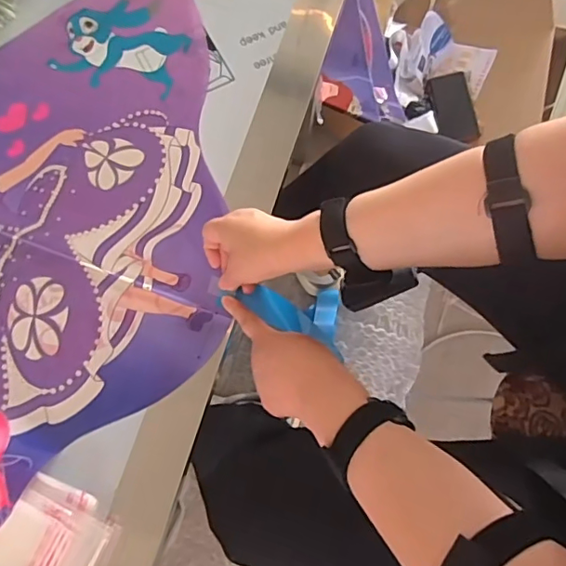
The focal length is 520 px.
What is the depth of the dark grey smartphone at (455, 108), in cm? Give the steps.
Opposite edges: (449, 73), (469, 144)
Actual span across the view: about 15.4 cm
Span in the image = sqrt((469 - 449)^2 + (144 - 73)^2) = 74 px
Distance from the camera = focal length * actual span / span in the image = 520 * 15.4 / 74 = 108.2 cm
